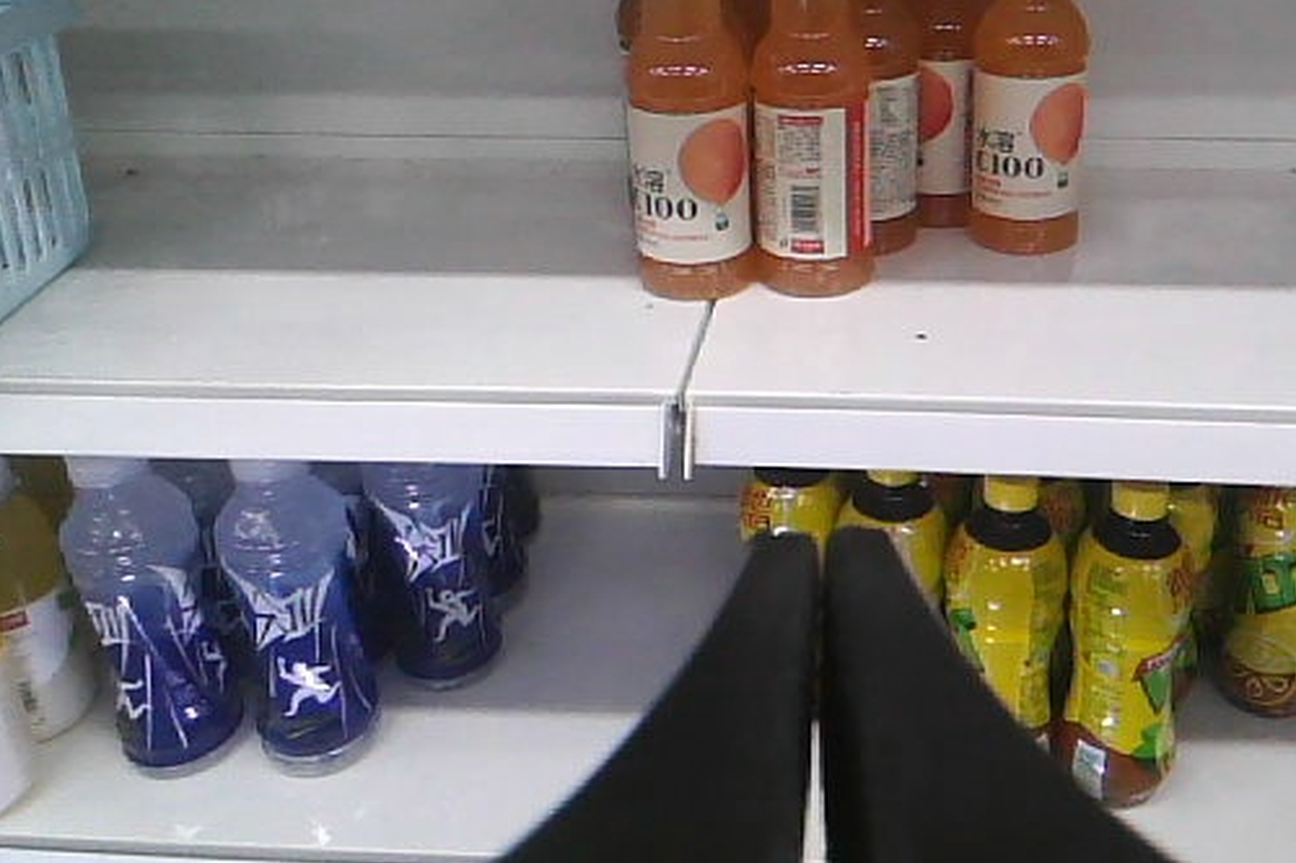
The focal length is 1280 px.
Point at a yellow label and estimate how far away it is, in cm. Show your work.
Position in the image: (1126, 602)
Opposite edges: (1077, 646), (1175, 656)
Size in pixels = √((1175 - 1077)² + (656 - 646)²) = 99 px
Actual size ≈ 5.2 cm
Distance from the camera = focal length · actual size / size in pixels = 1280 · 5.2 / 99 = 67.2 cm
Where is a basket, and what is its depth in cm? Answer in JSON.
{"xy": [37, 203], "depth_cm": 68.6}
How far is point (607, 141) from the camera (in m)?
0.890
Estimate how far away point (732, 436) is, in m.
0.592
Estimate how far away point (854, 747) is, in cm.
8.5
